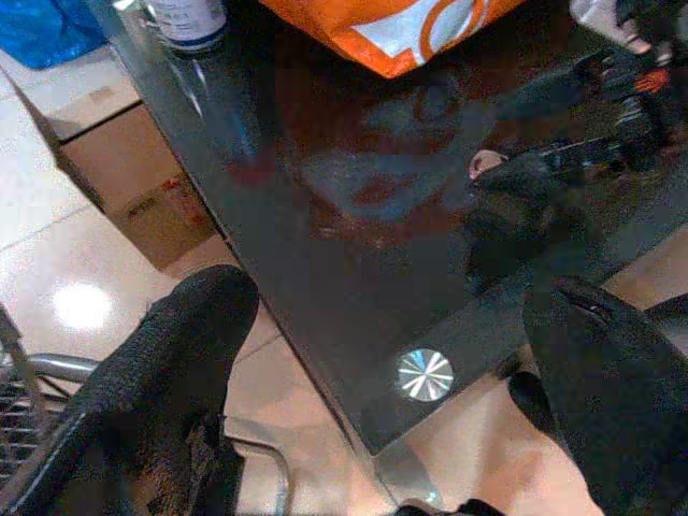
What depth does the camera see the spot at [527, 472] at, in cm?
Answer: It's 71.5 centimetres away.
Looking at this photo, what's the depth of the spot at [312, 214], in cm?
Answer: It's 30.7 centimetres away.
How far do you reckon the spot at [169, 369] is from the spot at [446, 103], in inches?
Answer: Around 12.8 inches.
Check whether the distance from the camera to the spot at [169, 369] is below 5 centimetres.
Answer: No
